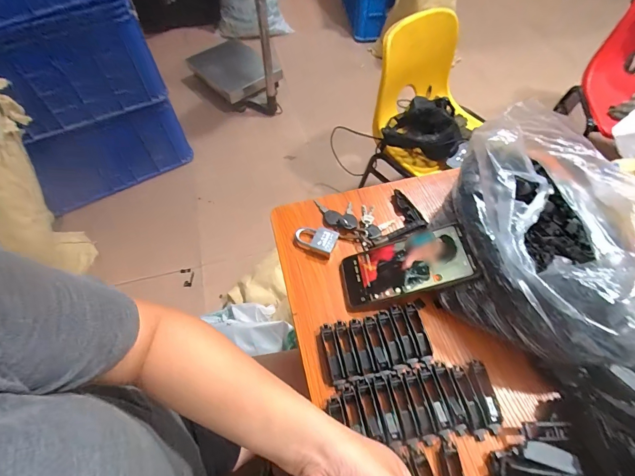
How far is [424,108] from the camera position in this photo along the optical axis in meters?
1.018

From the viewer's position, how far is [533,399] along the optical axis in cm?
38.8

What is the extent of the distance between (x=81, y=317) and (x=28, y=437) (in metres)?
0.078

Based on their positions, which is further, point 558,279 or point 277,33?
point 277,33

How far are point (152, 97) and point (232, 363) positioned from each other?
3.883ft

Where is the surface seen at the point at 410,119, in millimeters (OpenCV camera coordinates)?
(284, -363, 1027)

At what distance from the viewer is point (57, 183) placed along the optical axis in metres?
1.268

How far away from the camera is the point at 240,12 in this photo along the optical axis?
2030 mm

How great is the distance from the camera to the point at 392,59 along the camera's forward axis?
89.8cm

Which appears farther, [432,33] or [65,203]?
[65,203]

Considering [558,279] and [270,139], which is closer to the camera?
[558,279]

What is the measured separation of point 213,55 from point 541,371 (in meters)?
1.896

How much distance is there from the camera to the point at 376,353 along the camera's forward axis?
1.311 feet

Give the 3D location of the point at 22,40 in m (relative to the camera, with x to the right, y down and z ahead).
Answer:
(-0.824, -0.551, 0.940)

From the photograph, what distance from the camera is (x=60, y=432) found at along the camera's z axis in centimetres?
20.3

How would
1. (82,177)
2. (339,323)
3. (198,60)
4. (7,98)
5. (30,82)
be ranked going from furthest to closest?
(198,60), (82,177), (30,82), (7,98), (339,323)

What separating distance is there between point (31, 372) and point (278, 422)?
0.582ft

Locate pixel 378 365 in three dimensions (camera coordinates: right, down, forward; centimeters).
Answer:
(7.2, 15.1, 39.7)

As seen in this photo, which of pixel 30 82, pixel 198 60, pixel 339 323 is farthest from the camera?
pixel 198 60

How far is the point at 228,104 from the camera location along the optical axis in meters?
1.666

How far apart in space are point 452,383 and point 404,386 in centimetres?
5.5

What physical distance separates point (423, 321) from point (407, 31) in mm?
785

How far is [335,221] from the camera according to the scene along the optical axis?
513mm
